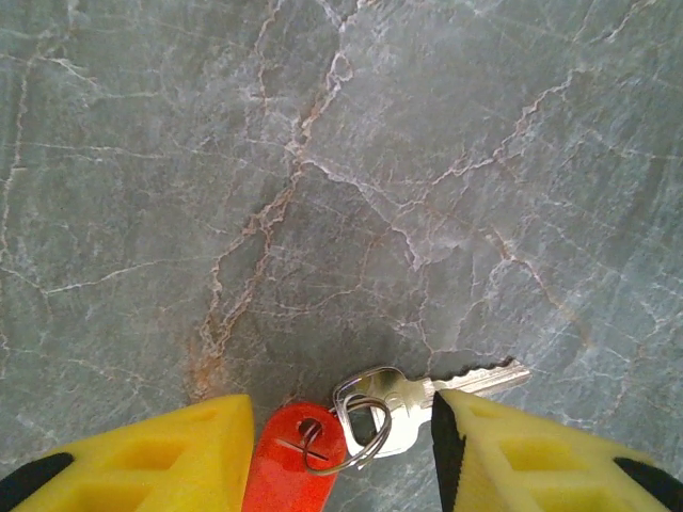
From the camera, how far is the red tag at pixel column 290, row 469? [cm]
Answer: That's 10.7 centimeters.
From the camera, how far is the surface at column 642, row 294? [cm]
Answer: That's 11.4 centimeters.
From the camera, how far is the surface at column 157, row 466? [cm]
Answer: That's 7.3 centimeters.
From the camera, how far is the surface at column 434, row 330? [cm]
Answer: That's 11.0 centimeters.
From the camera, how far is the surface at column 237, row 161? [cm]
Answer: That's 10.2 centimeters.
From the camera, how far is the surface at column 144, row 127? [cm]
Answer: That's 10.0 centimeters.
